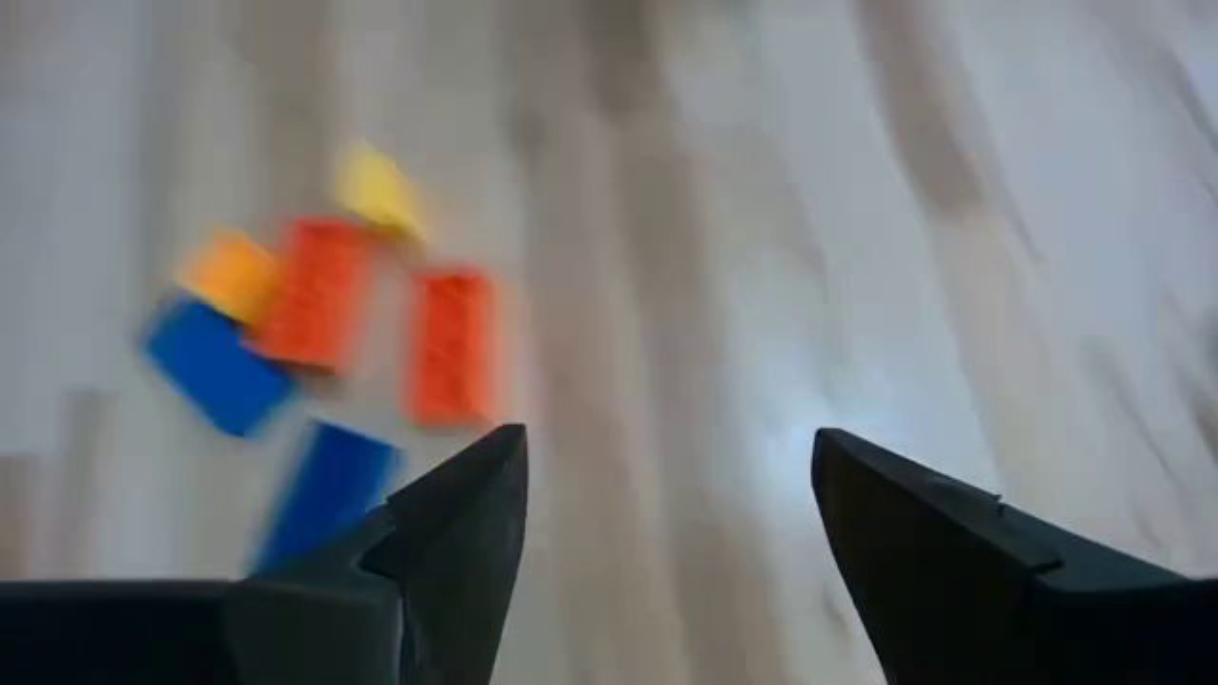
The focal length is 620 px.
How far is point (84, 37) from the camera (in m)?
0.350
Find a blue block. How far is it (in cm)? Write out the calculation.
Location: (231, 381)
Edges: (166, 313), (268, 415)
Span in the image = √((268 − 166)² + (415 − 313)²) = 144 px
Real span ≈ 6.5 cm
Distance from the camera = focal length × real span ÷ span in the image = 620 × 6.5 ÷ 144 = 28.0 cm
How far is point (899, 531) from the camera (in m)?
0.079
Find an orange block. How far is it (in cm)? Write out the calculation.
Location: (307, 330)
Edges: (295, 363), (336, 220)
Span in the image = √((336 − 295)² + (363 − 220)²) = 149 px
Real span ≈ 6.6 cm
Distance from the camera = focal length × real span ÷ span in the image = 620 × 6.6 ÷ 149 = 27.5 cm
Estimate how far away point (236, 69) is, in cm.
33.2
